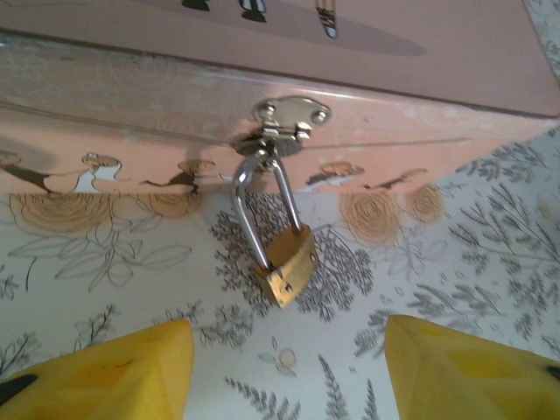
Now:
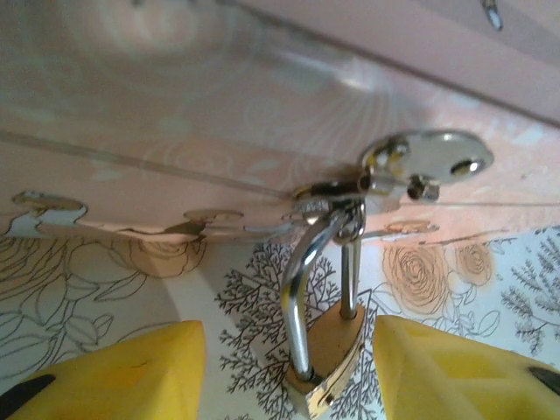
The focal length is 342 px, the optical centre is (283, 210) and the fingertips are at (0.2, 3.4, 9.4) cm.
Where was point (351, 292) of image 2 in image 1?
[293, 211]
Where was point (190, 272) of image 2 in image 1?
[191, 213]
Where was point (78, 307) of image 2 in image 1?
[120, 235]
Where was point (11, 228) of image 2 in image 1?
[78, 184]
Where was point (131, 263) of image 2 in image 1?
[151, 208]
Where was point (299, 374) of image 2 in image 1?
[263, 268]
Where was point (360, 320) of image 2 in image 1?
[305, 233]
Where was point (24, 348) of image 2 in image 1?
[91, 259]
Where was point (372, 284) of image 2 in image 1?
[330, 221]
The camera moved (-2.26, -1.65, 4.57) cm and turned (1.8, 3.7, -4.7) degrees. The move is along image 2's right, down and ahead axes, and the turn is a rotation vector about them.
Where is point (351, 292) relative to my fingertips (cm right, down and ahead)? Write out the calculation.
In image 1: (293, 211)
Lens distortion: small
Corrected for the turn = (293, 211) rotated by (-1.8, -3.7, 4.7) degrees = (270, 222)
Parallax in x = 270 − 351 = -81 px
Pixels from centre = 270 − 283 = -13 px
Depth = (focal length × move right − pixels from centre × move ahead) / parallax = (342 × (-2.26) − (-13) × 4.57) / (-81) = (-772.92 − (-59.41)) / (-81) = -713.51 / (-81) = 8.8 cm
Right of the camera = (x − centre x) × depth / focal length = (351 − 283) × 8.8 / 342 = 1.7 cm
Down from the camera = (y − centre y) × depth / focal length = (292 − 210) × 8.8 / 342 = 2.1 cm
From the fingertips = (right, down, depth) − fingertips = (1.7, 2.1, 8.8) − (0.2, 3.4, 9.4) = (1.5, -1.3, -0.6) cm
Between the fingers? maybe
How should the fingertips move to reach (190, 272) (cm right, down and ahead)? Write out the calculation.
In image 1: (191, 213)
Lens distortion: small
Corrected for the turn = (191, 213) rotated by (-1.8, -3.7, 4.7) degrees = (166, 215)
Parallax in y = 215 − 272 = -57 px
Pixels from centre = 215 − 210 = 5 px
Depth = (focal length × move down − pixels from centre × move ahead) / parallax = (342 × (-1.65) − 5 × 4.57) / (-57) = (-564.3 − 22.85) / (-57) = -587.15 / (-57) = 10.3 cm
Right of the camera = (x − centre x) × depth / focal length = (190 − 283) × 10.3 / 342 = -2.8 cm
Down from the camera = (y − centre y) × depth / focal length = (272 − 210) × 10.3 / 342 = 1.9 cm
From the fingertips = (right, down, depth) − fingertips = (-2.8, 1.9, 10.3) − (0.2, 3.4, 9.4) = (-3.0, -1.5, 0.9) cm
Between the fingers? no
